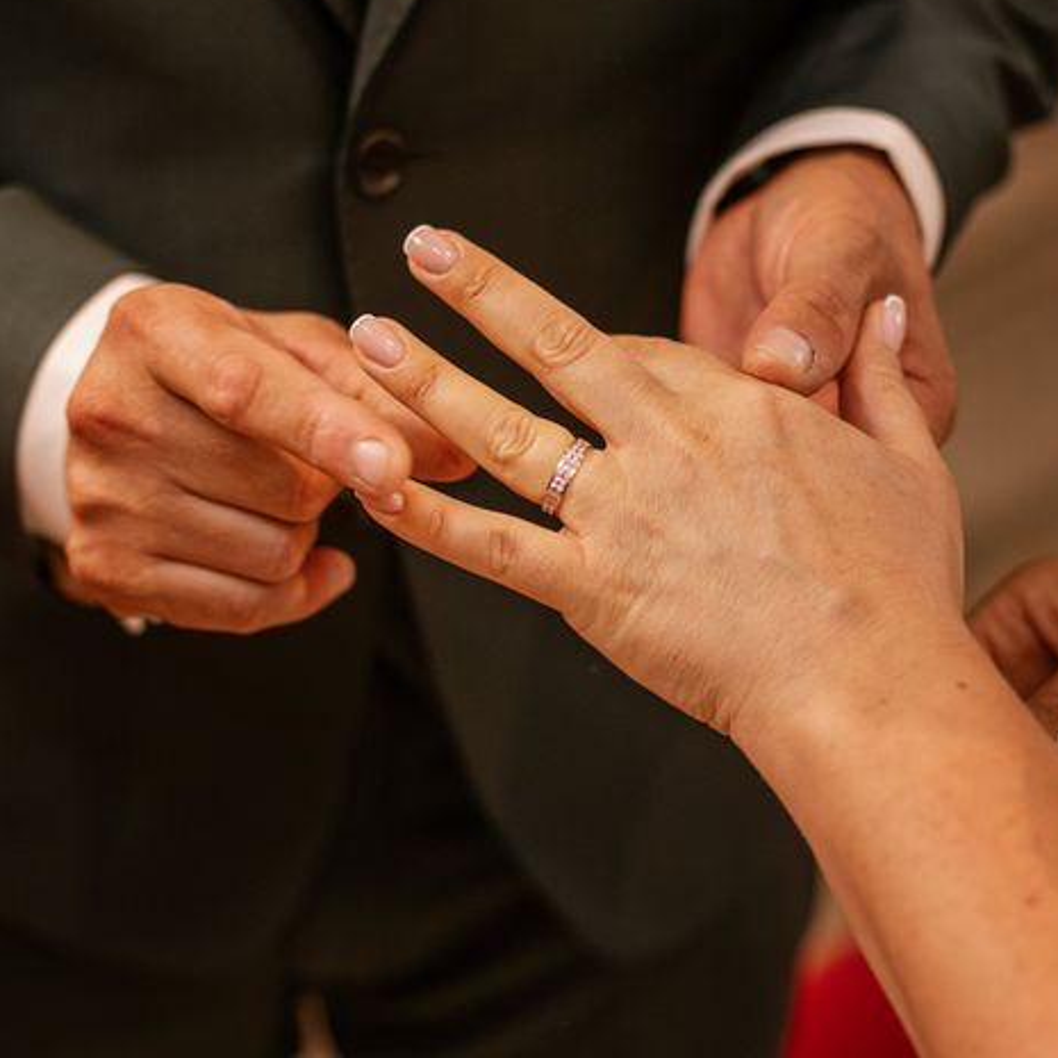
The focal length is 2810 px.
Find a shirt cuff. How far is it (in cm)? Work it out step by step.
Position in the image: (53, 412)
Edges: (28, 531), (114, 278)
Size in the image = √((114 - 28)² + (531 - 278)²) = 267 px
Real size ≈ 7.5 cm
Depth = focal length × real size / size in the image = 2810 × 7.5 / 267 = 78.9 cm
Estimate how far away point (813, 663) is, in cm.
65.5
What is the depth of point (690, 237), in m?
0.875
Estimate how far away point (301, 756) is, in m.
0.902
